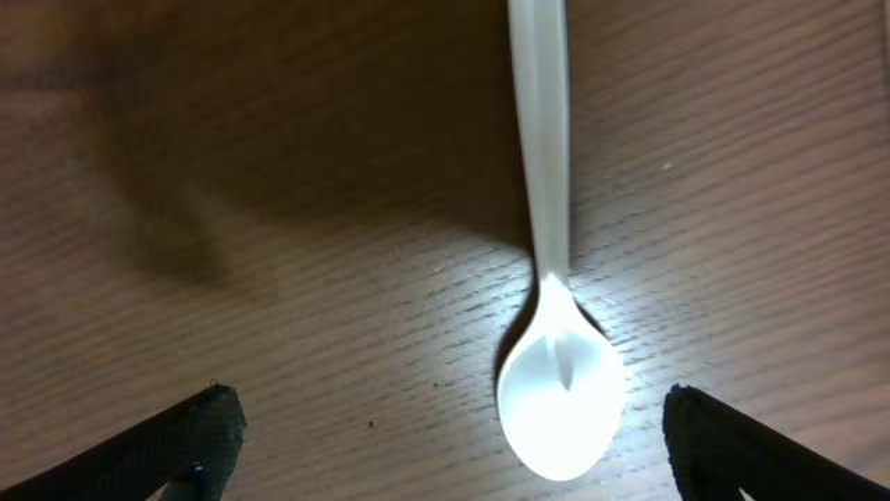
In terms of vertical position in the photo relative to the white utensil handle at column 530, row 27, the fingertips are further down.
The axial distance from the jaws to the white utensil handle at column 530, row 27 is 4 cm.
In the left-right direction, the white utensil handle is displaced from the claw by 2 cm right.
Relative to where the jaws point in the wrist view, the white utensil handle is 7 cm up.
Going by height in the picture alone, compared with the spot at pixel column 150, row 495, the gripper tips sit higher.
